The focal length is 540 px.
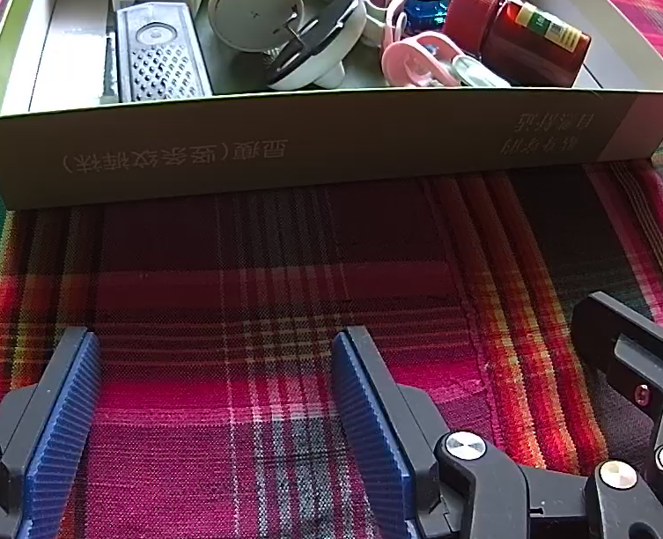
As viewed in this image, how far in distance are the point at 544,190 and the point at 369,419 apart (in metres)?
0.12

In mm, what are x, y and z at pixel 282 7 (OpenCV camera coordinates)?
(-15, -92, 175)

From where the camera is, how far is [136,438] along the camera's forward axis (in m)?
0.11

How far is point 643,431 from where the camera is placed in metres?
0.13

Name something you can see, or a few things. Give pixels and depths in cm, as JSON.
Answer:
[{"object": "grey remote", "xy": [159, 53], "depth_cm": 14.8}, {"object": "red jar", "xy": [519, 28], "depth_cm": 18.2}, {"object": "shallow green cardboard box", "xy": [303, 150], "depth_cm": 14.4}]

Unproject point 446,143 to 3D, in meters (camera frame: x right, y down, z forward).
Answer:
(0.035, -0.036, 0.156)

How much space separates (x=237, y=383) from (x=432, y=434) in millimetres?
55

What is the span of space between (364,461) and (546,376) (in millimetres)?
68

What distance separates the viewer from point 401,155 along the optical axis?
0.514 feet

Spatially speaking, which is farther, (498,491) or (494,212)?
(494,212)

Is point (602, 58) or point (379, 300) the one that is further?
point (602, 58)

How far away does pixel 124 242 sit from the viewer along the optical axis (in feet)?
0.46

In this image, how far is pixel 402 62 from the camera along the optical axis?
0.18m

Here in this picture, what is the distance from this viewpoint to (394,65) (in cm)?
18.2

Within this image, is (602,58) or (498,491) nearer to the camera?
(498,491)

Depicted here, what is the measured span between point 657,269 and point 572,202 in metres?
0.04

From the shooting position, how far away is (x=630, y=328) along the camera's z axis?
123mm

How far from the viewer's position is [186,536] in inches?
4.10
